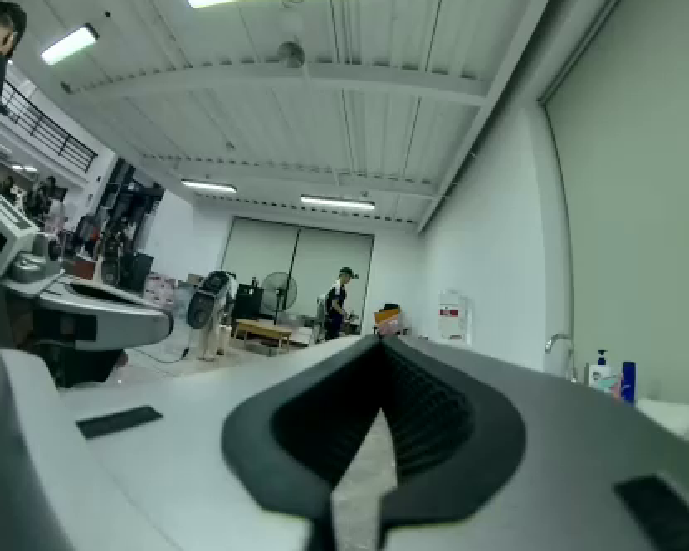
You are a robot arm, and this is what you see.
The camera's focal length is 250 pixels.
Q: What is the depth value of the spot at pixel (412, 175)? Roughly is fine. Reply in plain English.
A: The depth at the spot at pixel (412, 175) is 3.1 metres.
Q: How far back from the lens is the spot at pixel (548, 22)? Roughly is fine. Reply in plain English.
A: The spot at pixel (548, 22) sits 0.7 metres from the camera.
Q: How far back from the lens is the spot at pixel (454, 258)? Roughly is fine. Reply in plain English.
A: From where the picture was taken, the spot at pixel (454, 258) is about 2.8 metres away.
